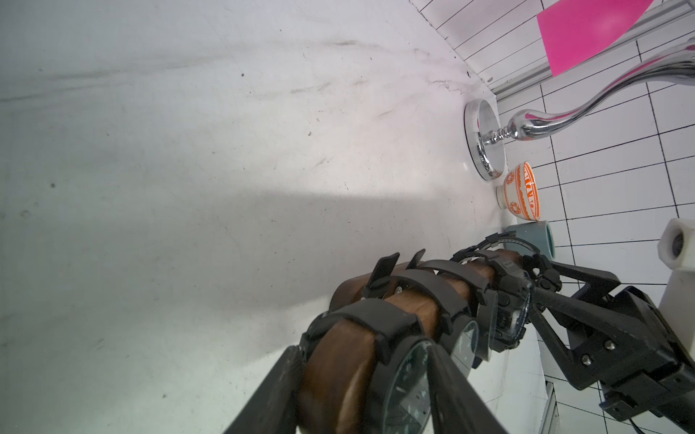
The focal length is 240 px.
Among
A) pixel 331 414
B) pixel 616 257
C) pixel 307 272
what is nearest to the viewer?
pixel 331 414

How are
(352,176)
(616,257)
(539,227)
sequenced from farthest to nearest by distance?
(616,257) > (539,227) > (352,176)

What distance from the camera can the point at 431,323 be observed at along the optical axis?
0.385 feet

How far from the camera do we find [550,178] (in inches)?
24.32

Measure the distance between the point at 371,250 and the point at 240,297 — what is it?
11.2 cm

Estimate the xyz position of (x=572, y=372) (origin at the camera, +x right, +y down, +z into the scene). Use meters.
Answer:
(0.166, 0.112, 0.189)

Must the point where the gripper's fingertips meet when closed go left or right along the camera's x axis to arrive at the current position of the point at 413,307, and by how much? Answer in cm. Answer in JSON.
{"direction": "right", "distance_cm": 2.7}

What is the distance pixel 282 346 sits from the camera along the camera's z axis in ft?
0.48

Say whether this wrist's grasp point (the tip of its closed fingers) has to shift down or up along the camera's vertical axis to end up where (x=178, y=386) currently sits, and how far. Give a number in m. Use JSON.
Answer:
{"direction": "down", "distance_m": 0.020}

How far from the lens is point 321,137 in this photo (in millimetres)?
190

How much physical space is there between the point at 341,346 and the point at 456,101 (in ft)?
1.44

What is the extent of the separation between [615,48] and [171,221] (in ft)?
2.81

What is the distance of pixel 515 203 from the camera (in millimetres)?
467

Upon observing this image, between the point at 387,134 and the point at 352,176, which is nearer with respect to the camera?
the point at 352,176

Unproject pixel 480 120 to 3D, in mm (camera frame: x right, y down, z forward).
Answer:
(223, -169, 450)

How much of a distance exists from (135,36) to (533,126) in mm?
507

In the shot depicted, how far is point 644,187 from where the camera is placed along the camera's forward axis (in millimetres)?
509

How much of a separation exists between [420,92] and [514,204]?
0.30m

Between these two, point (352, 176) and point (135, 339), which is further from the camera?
point (352, 176)

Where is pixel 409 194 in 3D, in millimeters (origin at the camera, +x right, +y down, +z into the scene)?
(55, -25, 269)

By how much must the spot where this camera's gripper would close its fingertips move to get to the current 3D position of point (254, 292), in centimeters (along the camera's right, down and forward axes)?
(-5.9, -1.1, 4.3)

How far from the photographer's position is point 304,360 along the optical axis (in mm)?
92

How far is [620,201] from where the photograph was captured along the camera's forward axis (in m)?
0.53

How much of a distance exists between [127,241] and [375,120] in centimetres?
20.6

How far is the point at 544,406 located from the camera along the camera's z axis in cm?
54.0

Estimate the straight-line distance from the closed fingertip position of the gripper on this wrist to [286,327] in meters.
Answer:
0.07

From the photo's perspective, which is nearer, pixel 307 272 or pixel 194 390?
pixel 194 390
